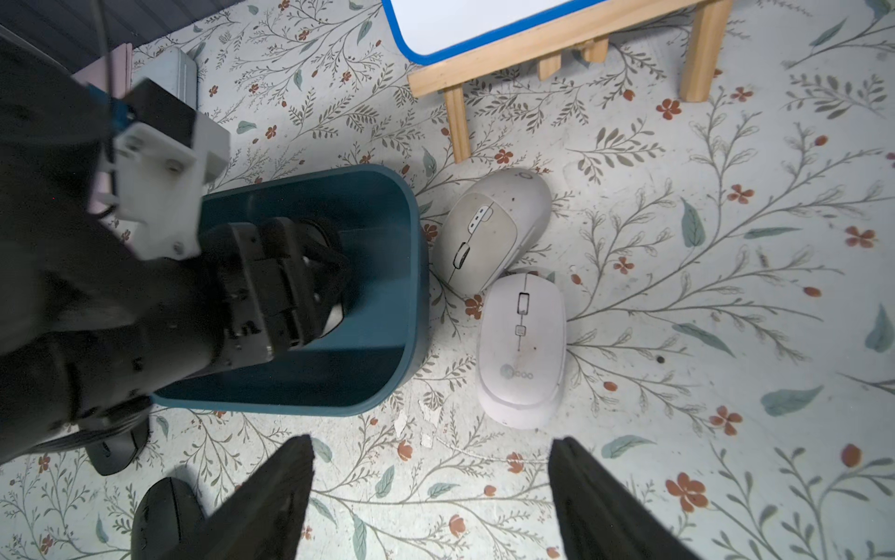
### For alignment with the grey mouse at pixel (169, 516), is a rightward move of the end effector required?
No

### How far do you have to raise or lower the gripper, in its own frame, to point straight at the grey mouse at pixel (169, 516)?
Down: 7.8 inches

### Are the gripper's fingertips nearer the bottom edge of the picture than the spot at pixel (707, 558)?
No

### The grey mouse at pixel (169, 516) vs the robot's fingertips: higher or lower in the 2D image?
Lower

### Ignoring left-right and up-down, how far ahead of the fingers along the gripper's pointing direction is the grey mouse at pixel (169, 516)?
3.4 inches

